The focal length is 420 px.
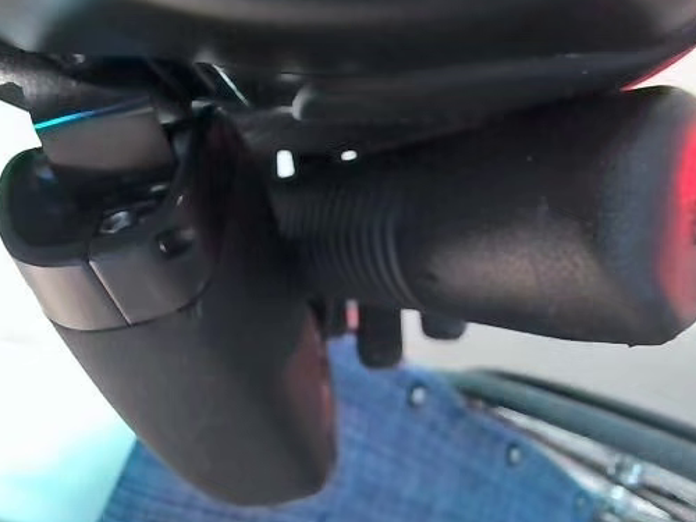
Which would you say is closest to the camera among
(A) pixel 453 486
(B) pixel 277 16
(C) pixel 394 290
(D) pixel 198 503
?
(B) pixel 277 16

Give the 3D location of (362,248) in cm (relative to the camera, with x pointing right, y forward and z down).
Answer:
(0.2, 6.8, -0.2)

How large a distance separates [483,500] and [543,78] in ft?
1.069

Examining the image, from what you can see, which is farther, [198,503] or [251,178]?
[198,503]

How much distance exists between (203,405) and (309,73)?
5.2 centimetres

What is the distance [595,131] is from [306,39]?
3.4 cm

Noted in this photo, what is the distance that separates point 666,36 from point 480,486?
0.320 meters

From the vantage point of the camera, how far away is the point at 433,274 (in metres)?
0.061

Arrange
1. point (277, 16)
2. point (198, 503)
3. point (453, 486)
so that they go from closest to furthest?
point (277, 16), point (198, 503), point (453, 486)

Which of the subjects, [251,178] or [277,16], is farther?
[251,178]

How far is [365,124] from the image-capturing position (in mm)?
68

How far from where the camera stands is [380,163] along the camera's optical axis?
0.232 feet

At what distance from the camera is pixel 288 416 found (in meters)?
0.075

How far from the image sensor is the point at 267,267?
0.068m

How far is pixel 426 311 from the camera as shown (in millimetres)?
66

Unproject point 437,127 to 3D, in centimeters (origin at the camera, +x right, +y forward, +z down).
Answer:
(1.3, 6.5, -2.0)

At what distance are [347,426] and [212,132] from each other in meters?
0.206

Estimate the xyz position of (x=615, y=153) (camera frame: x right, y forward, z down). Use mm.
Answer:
(30, 49, -12)

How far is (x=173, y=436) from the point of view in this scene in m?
0.069

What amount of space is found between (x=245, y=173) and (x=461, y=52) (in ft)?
0.115

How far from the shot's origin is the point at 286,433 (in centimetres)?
7.6

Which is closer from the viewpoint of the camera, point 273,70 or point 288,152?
point 273,70

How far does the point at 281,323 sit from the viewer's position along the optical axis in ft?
0.232
